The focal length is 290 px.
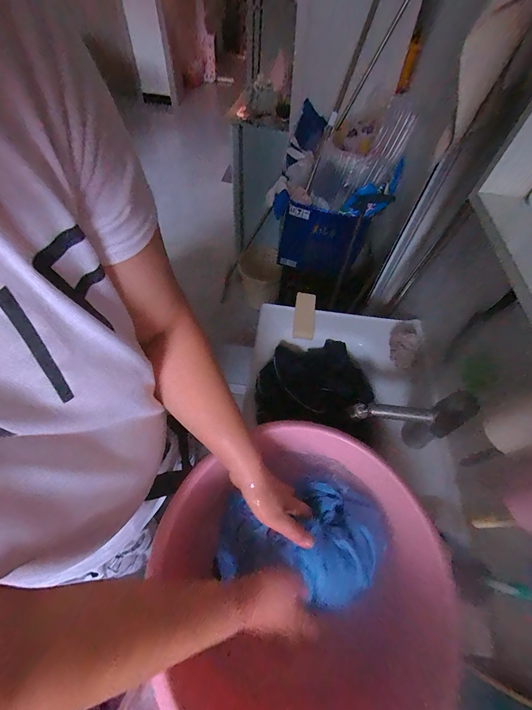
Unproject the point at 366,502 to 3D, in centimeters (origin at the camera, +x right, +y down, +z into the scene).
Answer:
(15.5, 22.7, 44.8)

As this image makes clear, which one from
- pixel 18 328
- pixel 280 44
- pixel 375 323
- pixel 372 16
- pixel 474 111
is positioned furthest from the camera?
pixel 280 44

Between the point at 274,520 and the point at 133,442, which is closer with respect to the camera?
the point at 133,442

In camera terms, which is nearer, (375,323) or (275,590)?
(275,590)

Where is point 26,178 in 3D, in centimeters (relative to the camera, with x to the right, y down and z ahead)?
(-12.3, -9.0, 14.9)

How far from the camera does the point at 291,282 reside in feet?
4.091

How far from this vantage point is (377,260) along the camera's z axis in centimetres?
102.9

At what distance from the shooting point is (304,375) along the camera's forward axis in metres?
0.618

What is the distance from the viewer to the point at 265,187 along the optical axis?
46.77 inches

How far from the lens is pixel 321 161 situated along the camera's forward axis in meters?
0.958

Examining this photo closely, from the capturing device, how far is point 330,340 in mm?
700

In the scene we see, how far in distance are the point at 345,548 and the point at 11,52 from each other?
0.514 m

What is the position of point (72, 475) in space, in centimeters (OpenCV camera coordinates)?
(-16.0, 9.9, 24.0)

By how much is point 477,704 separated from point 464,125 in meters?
0.905

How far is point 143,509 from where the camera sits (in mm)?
407

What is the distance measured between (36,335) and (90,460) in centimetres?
13.2

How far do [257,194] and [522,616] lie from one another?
140.0 cm

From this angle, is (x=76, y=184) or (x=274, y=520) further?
(x=274, y=520)

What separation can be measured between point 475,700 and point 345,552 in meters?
0.259

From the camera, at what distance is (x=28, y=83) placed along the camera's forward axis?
0.450 feet

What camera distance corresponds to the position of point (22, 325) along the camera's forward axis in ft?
0.561

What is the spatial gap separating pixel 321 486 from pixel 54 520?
13.60 inches

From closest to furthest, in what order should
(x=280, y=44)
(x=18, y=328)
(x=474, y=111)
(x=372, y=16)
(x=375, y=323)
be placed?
(x=18, y=328) < (x=474, y=111) < (x=375, y=323) < (x=372, y=16) < (x=280, y=44)
